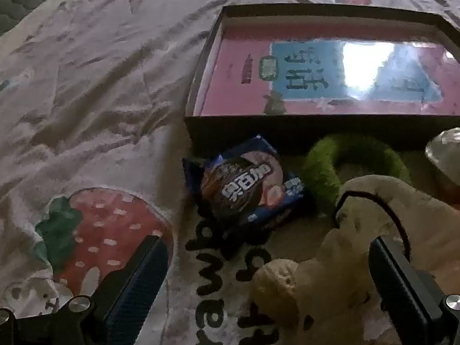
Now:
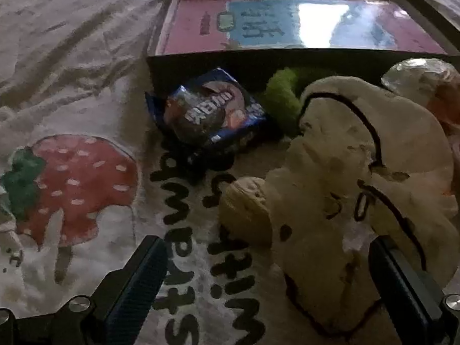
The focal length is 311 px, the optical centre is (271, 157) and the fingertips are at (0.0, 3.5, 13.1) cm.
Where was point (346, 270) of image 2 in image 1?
out of view
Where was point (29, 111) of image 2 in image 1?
[66, 157]
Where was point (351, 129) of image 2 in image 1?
[385, 225]
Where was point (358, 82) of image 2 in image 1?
[396, 183]
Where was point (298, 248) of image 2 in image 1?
[320, 334]
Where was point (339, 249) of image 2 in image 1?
[359, 338]
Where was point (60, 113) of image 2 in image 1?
[97, 163]
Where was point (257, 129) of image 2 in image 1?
[293, 206]
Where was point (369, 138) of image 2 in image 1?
[400, 237]
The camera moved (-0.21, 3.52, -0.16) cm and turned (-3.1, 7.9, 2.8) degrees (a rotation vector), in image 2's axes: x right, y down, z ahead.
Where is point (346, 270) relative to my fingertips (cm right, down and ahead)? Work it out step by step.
Same point in image 1: out of view, so can't triangulate
Depth by eye ≈ 12.0 cm
Right of the camera ≈ 3.1 cm
Down from the camera ≈ 4.7 cm
From the fingertips = (right, down, depth) − fingertips = (3.1, 4.7, 12.0) − (0.0, 3.5, 13.1) = (3.1, 1.2, -1.1) cm
Is that point where the fingertips would close? maybe
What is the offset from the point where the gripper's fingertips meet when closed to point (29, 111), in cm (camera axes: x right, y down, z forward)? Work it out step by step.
Same point in image 1: (66, 157)
Lens distortion: too large to triangulate
Depth by eye ≈ 19.7 cm
Right of the camera ≈ -19.9 cm
Down from the camera ≈ -3.7 cm
From the fingertips = (right, down, depth) − fingertips = (-19.9, -3.7, 19.7) − (0.0, 3.5, 13.1) = (-19.9, -7.2, 6.6) cm
Is that point where the fingertips would close? no
